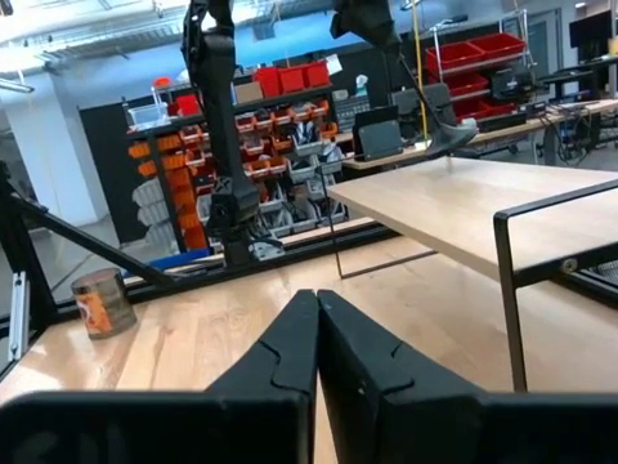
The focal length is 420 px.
What is the distance between the camera and the spot at pixel (502,129), in meters?
Approx. 2.63 meters
What is the distance between the camera and the spot at pixel (366,438), in meters?
Approx. 0.07 meters
What is the distance between the camera and the spot at pixel (254,77), in meters?
Approx. 2.38 meters
What is the distance between the camera and the spot at pixel (567,111), in meters?
Approx. 2.66 meters
What is the distance between the camera and the spot at pixel (234,190), in meters?
Approx. 0.71 meters
What is the distance between the camera and the spot at pixel (318,425), in meters?
Approx. 0.36 meters
What's the camera depth reading for the spot at pixel (260,145), in meters?
Approx. 2.46 meters
